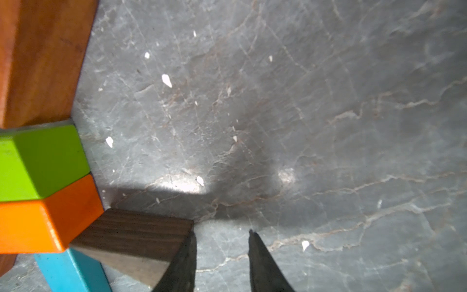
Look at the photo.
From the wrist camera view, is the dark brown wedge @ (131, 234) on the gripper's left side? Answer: yep
